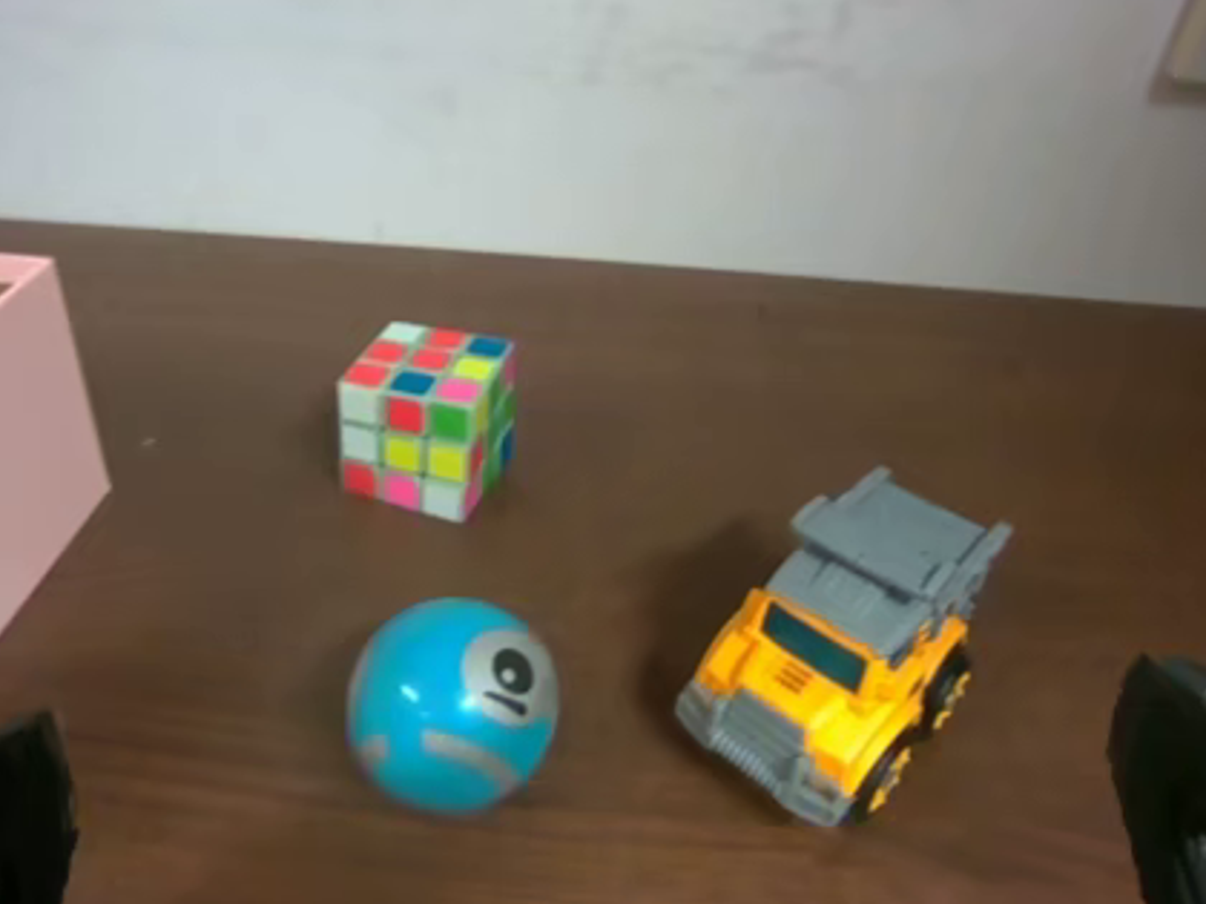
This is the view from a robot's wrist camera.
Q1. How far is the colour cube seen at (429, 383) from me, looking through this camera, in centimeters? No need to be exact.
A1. Approximately 36 centimeters

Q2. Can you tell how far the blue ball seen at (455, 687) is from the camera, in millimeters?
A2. Approximately 244 millimeters

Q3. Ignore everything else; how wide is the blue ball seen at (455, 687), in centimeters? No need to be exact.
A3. Approximately 6 centimeters

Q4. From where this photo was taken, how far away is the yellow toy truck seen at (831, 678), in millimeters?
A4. Approximately 260 millimeters

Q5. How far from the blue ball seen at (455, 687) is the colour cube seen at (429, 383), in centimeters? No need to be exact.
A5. Approximately 15 centimeters

